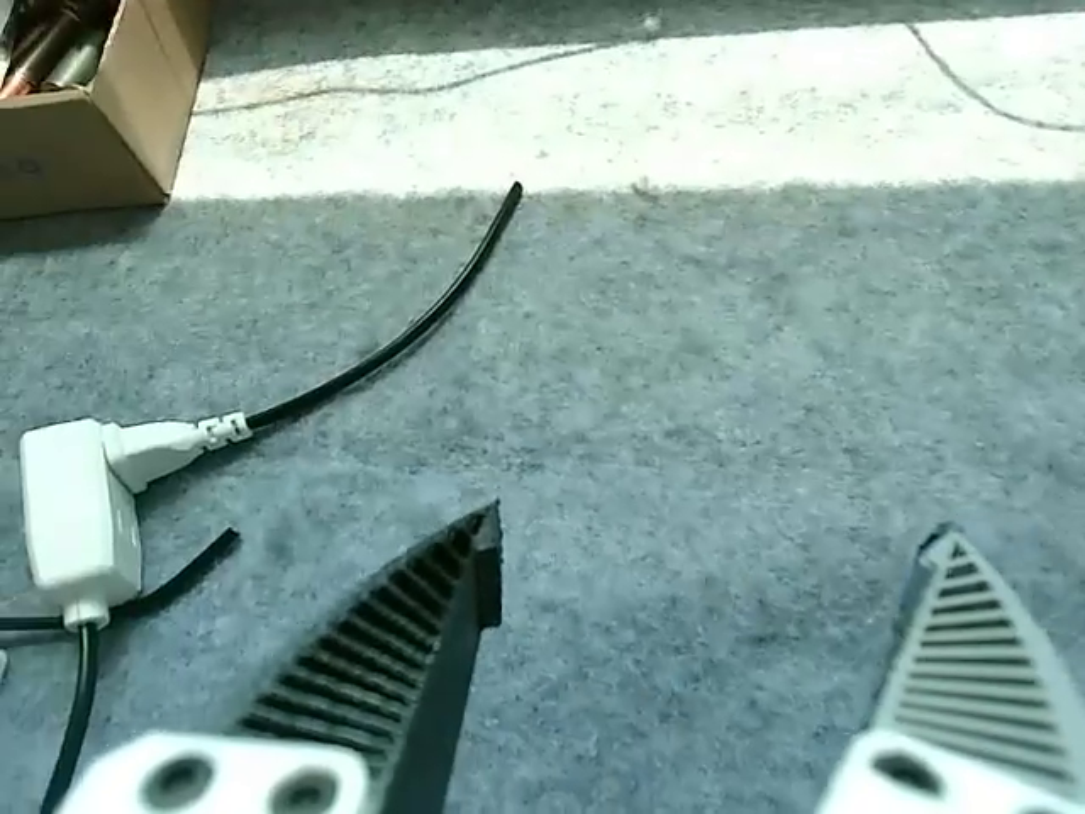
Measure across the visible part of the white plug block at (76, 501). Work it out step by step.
Actual size ≈ 5.6 cm
Endpoints: (64, 424), (96, 623)
Apparent size = sqrt((96 - 64)^2 + (623 - 424)^2) = 202 px
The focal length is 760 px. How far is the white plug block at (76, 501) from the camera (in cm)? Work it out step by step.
Depth = focal length * actual size / apparent size = 760 * 5.6 / 202 = 21.1 cm
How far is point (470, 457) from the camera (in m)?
0.23
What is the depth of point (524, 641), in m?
0.20
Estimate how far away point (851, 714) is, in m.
0.18
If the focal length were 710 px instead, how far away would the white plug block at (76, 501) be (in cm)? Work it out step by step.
Depth = focal length * actual size / apparent size = 710 * 5.6 / 202 = 19.7 cm
